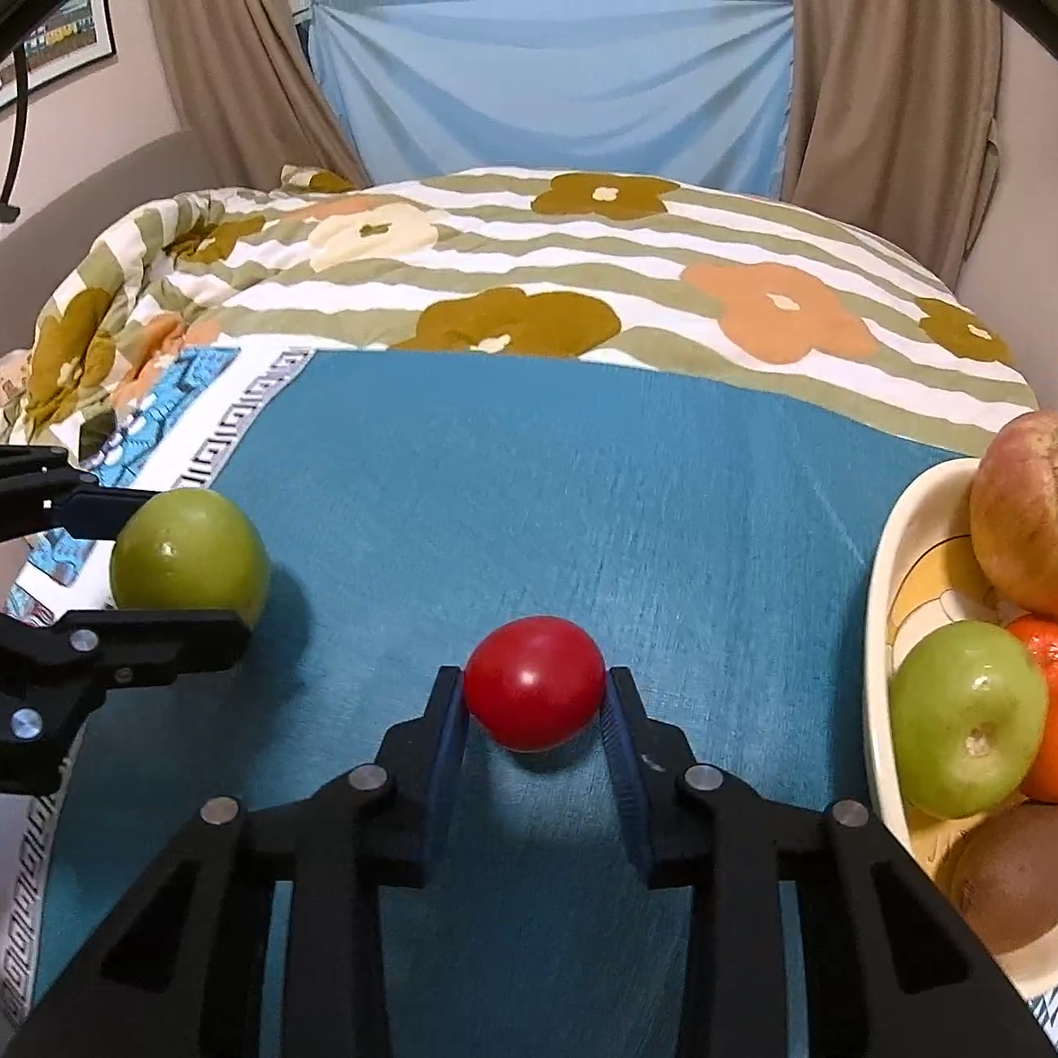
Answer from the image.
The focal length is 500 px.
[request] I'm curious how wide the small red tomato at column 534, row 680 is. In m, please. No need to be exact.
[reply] I'd estimate 0.03 metres.
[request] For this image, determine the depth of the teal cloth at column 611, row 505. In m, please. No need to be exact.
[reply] Somewhere near 0.17 metres.
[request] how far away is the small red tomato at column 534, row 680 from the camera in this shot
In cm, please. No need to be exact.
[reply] Looks like 11 centimetres.
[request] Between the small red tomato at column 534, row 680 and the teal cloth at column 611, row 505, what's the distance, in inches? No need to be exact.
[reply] Close to 3 inches.
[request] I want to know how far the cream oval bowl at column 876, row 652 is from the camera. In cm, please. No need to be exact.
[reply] It's roughly 10 centimetres from the lens.
